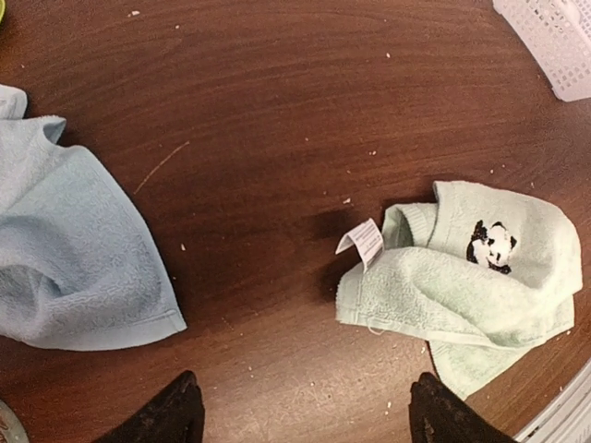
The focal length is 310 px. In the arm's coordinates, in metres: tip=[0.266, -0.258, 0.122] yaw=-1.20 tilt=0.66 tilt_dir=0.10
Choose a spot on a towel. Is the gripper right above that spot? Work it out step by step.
Towel: at (476, 276)
Spot straight below the gripper: (273, 341)
Gap right in the picture: about 0.132 m
Gap up in the picture: about 0.041 m
Picture right, in the arm's axes = (cos(yaw), sin(yaw)) = (cos(-1.20), sin(-1.20)) = (0.362, -0.932)
Picture up, in the arm's axes = (-sin(yaw), cos(yaw)) = (0.932, 0.362)
Move = gap right * picture right + gap up * picture up = 0.132 * (0.362, -0.932) + 0.041 * (0.932, 0.362) = (0.086, -0.108) m
New position = tip + move = (0.266, -0.258) + (0.086, -0.108) = (0.352, -0.366) m
Length of the move = sqrt(0.086^2 + (-0.108)^2) = 0.138 m
Lined up (within 0.02 m)? 0.138 >= 0.02, so no
